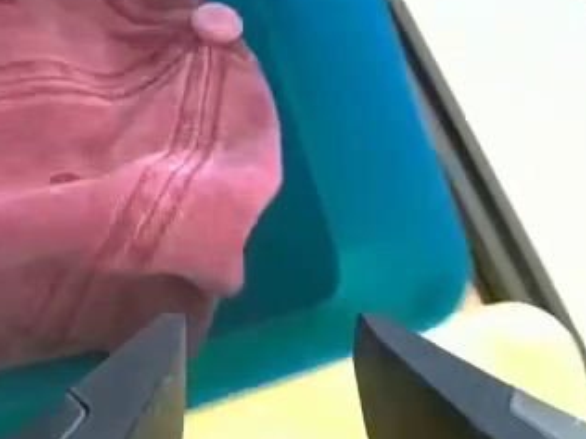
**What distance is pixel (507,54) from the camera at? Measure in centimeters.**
Looks like 128.0 cm.

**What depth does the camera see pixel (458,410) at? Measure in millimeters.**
It's 72 mm away.

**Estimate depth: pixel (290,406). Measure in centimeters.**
The camera is 22.0 cm from pixel (290,406).

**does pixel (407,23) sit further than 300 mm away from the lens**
no

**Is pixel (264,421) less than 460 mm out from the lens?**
yes

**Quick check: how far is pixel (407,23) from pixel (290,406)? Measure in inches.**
Estimated: 5.8 in.

